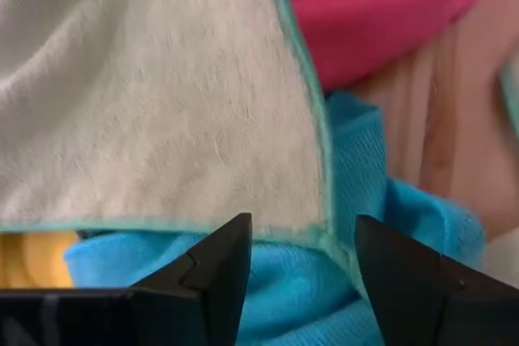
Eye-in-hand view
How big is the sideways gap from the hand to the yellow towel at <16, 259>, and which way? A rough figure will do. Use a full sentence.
The left/right displacement of the yellow towel at <16, 259> relative to the tool tip is 7 inches left.
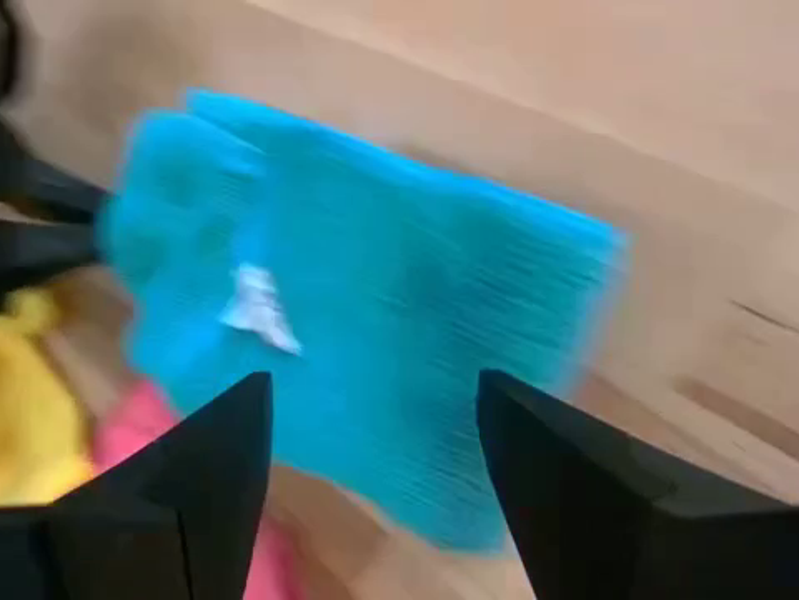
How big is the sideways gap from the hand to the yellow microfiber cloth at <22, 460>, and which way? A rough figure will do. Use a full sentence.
The left/right displacement of the yellow microfiber cloth at <22, 460> relative to the tool tip is 7 inches left.
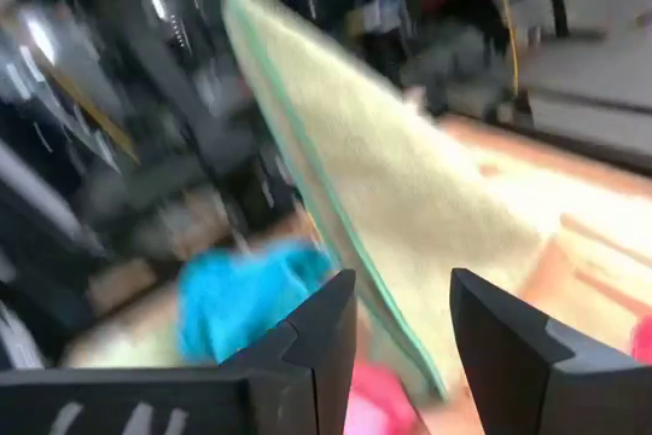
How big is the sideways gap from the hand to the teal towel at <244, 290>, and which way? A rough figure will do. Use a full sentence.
The left/right displacement of the teal towel at <244, 290> relative to the tool tip is 6 inches left.
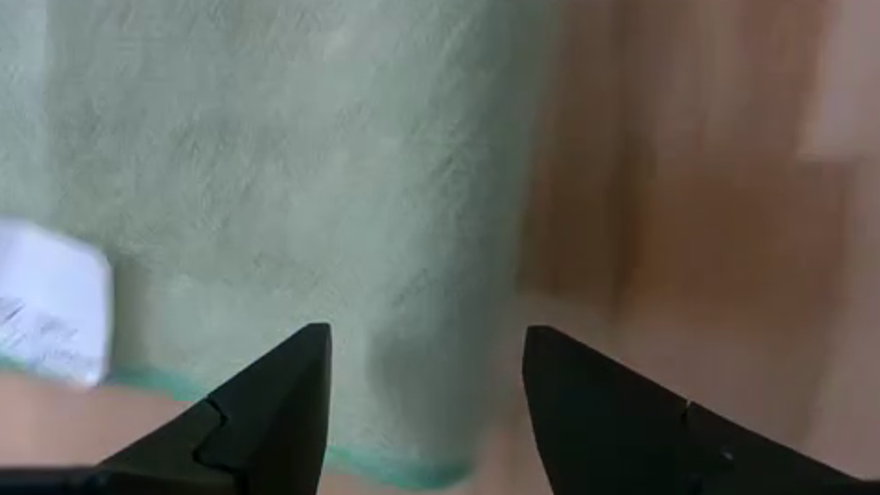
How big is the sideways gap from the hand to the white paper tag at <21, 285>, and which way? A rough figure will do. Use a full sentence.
The left/right displacement of the white paper tag at <21, 285> relative to the tool tip is 4 inches left.
